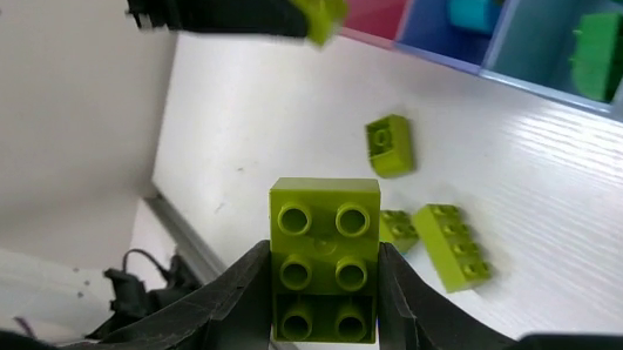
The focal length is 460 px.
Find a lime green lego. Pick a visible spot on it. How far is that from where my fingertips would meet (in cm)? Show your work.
Where the fingertips would meet: pixel (325, 252), depth ≈ 14.9 cm
Lime green lego: pixel (456, 257), depth ≈ 32.0 cm
Forward = object depth − fingertip depth = 32.0 − 14.9 = 17.1 cm
Right of the fingertips ≈ 8.5 cm
Down from the fingertips ≈ 2.6 cm
Straight-line distance = √(forward² + right² + down²) = √(17.1² + 8.5² + 2.6²) = 19.3 cm
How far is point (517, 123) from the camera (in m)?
0.319
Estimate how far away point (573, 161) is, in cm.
29.0
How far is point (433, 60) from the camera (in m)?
0.282
